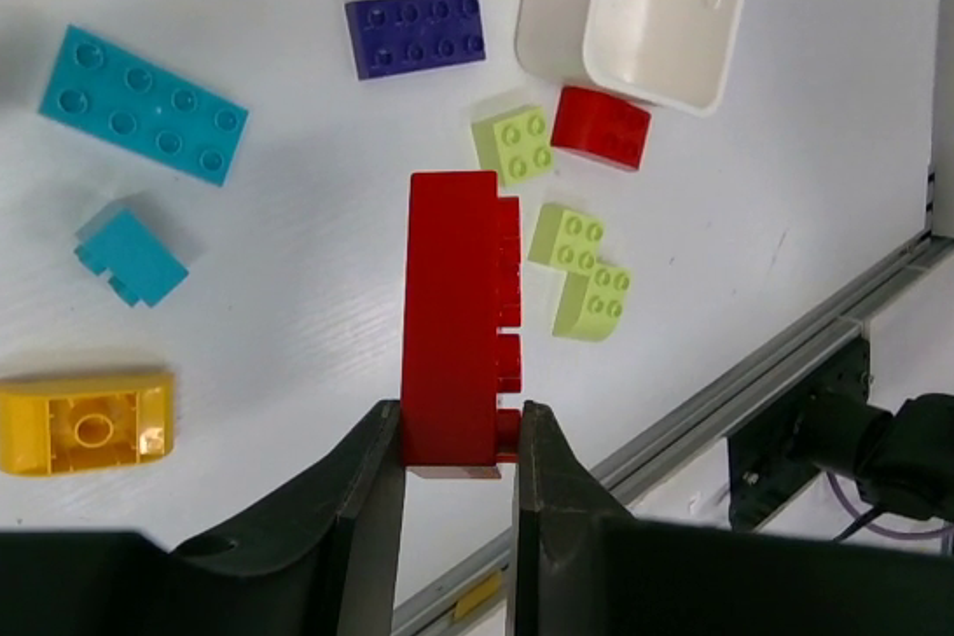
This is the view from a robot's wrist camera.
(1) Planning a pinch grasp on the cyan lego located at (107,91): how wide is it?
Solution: That'd be about 3.1 cm.
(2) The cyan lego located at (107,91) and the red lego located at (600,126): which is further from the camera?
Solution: The more distant is the red lego.
